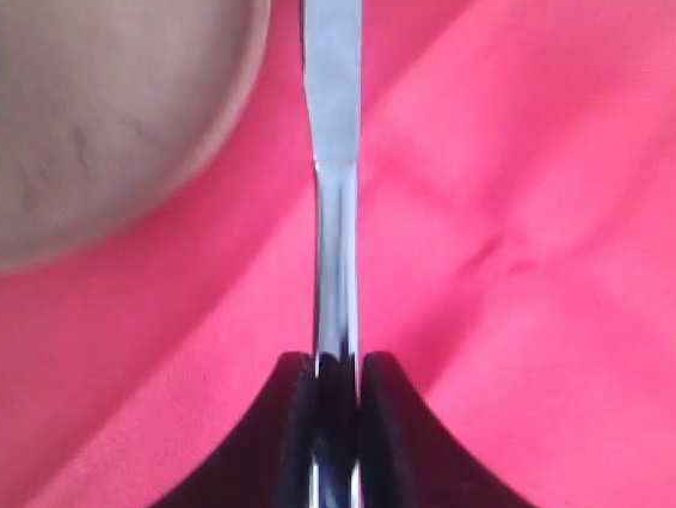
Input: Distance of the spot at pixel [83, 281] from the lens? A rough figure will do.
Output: 0.16 meters
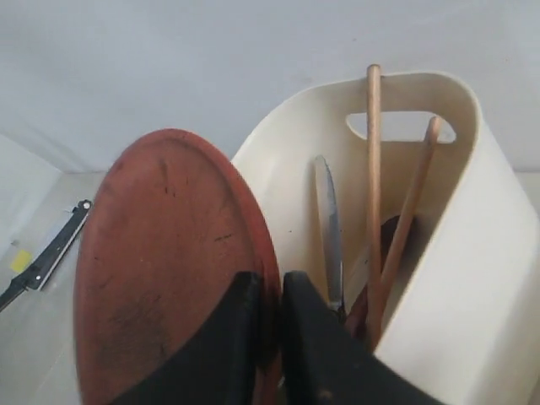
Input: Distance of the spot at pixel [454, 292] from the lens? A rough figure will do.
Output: 0.15 meters
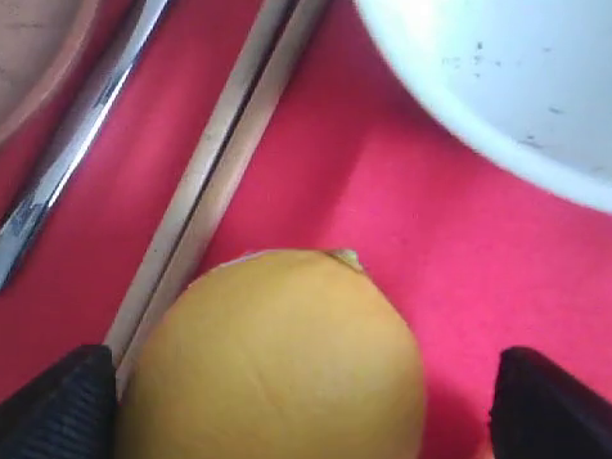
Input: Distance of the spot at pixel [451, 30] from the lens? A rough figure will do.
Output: 0.16 meters
